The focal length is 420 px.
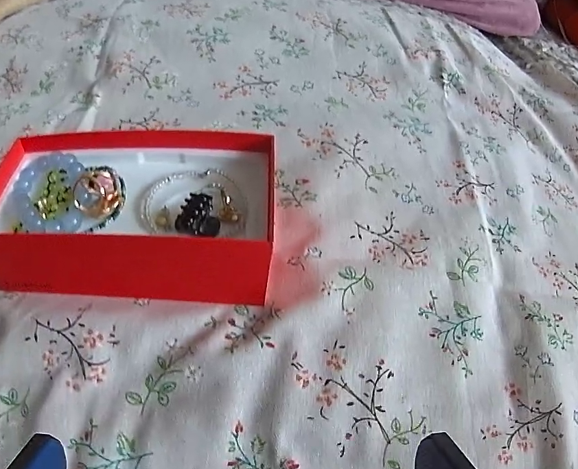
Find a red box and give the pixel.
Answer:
[125,265]

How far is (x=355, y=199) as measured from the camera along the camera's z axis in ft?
1.011

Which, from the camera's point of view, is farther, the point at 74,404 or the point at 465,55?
the point at 465,55

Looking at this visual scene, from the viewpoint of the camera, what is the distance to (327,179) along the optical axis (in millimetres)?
314

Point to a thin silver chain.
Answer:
(163, 190)

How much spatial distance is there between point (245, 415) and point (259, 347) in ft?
0.125

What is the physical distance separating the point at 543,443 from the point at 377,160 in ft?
0.792

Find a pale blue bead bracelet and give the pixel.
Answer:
(29,196)

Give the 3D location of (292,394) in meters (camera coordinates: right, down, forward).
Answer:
(0.003, 0.082, 0.206)

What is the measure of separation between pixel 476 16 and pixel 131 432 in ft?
2.419

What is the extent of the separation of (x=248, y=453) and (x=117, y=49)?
39.6 cm

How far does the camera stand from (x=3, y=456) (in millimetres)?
161

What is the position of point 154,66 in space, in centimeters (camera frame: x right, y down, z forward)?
(-12.7, -17.2, 38.3)

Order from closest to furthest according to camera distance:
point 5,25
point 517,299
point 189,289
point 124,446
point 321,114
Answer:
point 124,446 → point 189,289 → point 517,299 → point 321,114 → point 5,25

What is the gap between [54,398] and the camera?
0.188m

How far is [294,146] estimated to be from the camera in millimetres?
338

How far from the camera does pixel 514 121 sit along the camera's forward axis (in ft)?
1.303

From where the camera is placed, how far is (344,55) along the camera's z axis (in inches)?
16.42

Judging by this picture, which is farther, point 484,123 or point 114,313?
point 484,123

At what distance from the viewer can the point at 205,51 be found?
39.8 cm
